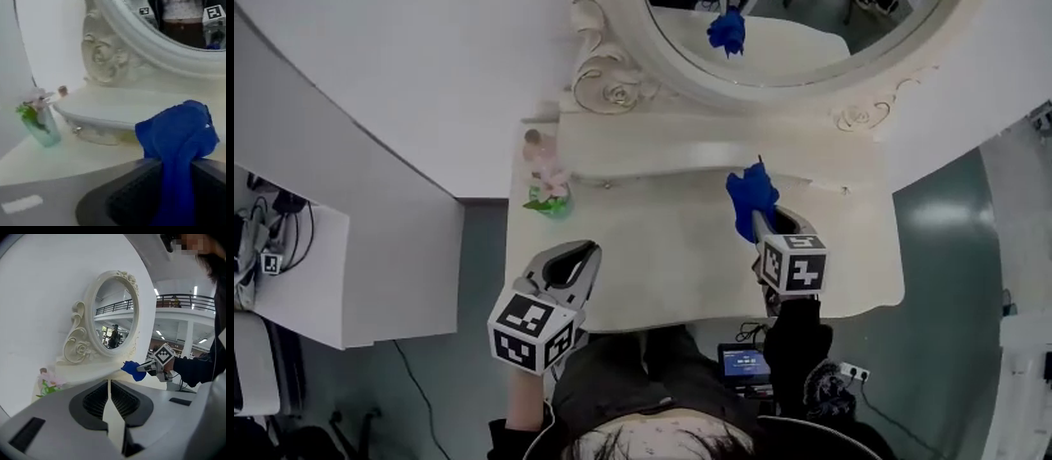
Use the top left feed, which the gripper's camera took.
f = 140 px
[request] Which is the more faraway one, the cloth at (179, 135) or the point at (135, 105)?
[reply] The point at (135, 105).
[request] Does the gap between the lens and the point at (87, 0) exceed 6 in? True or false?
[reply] True.
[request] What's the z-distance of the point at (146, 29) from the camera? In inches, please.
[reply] ~9.9 in.
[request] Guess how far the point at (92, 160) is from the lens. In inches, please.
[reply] ~13.4 in.
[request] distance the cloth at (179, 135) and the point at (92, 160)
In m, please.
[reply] ~0.273 m.
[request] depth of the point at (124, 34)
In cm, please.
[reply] ~27.7 cm.
